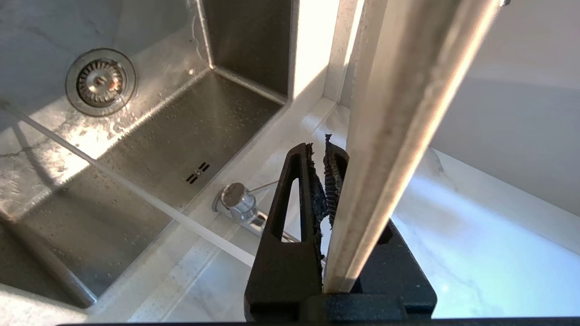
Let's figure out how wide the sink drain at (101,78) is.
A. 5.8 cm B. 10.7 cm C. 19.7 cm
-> B
